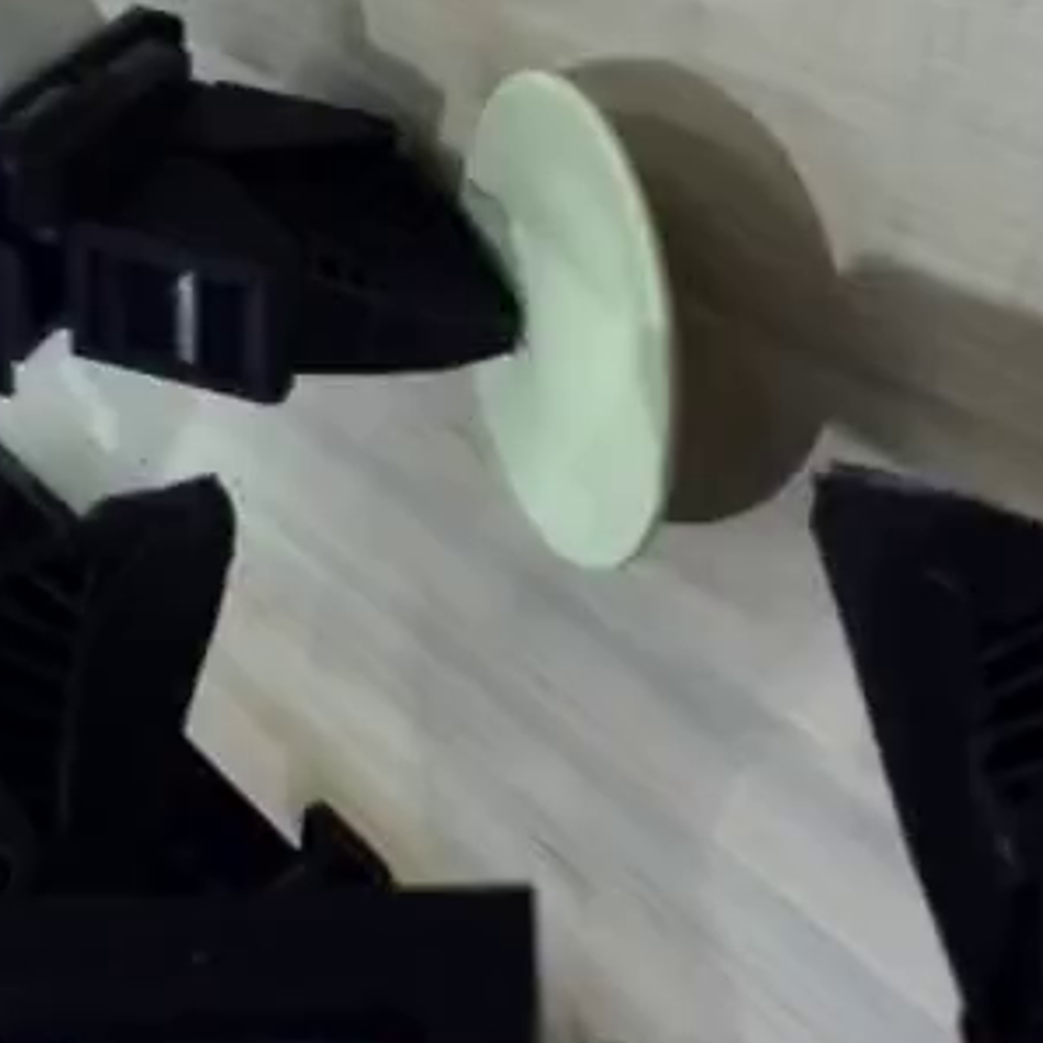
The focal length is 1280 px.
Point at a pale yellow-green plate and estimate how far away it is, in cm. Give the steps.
Pixel: (575, 397)
Endpoints: (559, 80), (586, 565)
Size in the image = √((586 − 559)² + (565 − 80)²) = 486 px
Physical size ≈ 10.9 cm
Depth = focal length × physical size / size in the image = 1280 × 10.9 / 486 = 28.7 cm
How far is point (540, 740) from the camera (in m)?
0.388
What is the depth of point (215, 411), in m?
0.463
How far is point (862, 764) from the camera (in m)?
0.304
